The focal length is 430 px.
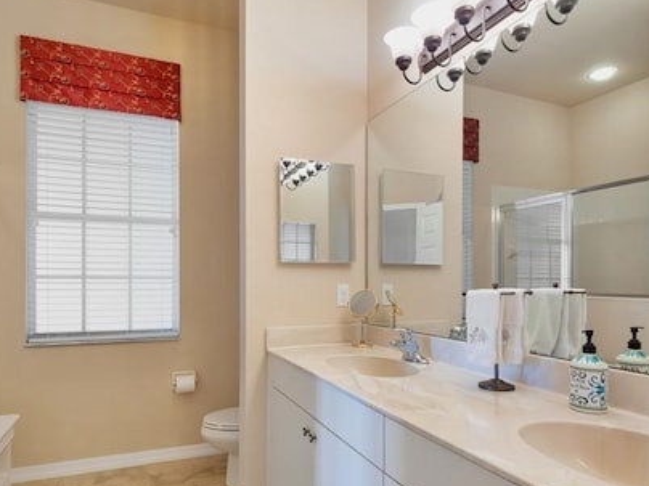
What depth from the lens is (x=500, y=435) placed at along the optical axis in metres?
0.85

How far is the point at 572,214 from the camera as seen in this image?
1.25 meters

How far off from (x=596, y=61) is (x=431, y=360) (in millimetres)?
1138

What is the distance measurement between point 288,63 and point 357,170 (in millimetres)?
599

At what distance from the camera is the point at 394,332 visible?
6.49 feet

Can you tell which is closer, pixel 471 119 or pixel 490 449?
pixel 490 449

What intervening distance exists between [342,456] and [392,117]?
153 centimetres

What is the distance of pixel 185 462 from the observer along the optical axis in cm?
263

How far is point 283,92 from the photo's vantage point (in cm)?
211

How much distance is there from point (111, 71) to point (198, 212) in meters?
0.98

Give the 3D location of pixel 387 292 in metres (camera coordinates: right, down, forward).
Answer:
(0.31, 0.25, 2.08)

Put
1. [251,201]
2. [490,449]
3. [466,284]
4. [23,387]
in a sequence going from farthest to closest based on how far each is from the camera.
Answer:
[23,387], [251,201], [466,284], [490,449]

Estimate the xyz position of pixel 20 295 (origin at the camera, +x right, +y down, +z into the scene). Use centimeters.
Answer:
(-177, 32, 246)

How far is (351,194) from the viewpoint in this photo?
221 centimetres

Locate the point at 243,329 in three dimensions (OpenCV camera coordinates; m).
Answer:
(-0.37, 0.40, 1.92)

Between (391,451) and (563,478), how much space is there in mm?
436

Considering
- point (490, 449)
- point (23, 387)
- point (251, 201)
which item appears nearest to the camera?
point (490, 449)

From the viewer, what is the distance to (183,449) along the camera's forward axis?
2692 millimetres

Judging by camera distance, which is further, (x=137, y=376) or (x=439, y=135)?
(x=137, y=376)

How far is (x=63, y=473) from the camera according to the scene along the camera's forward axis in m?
2.42

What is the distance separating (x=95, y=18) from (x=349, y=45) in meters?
1.65

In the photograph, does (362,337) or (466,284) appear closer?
(466,284)

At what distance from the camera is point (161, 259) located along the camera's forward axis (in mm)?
2820
